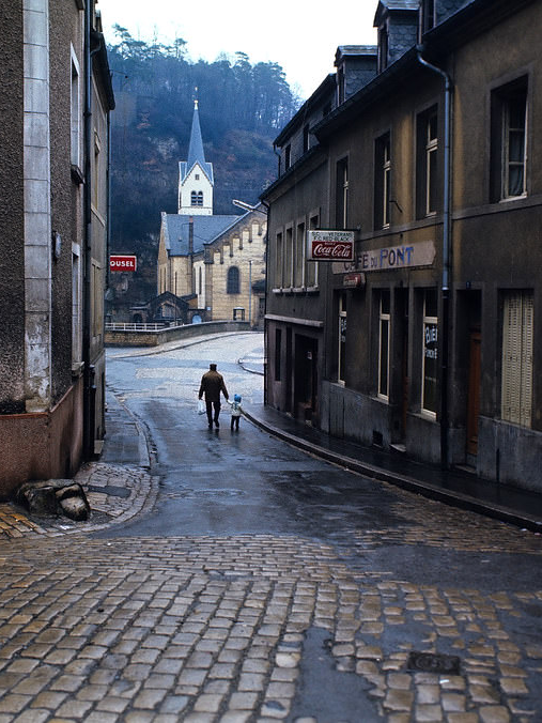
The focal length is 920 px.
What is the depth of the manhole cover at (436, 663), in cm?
540.6
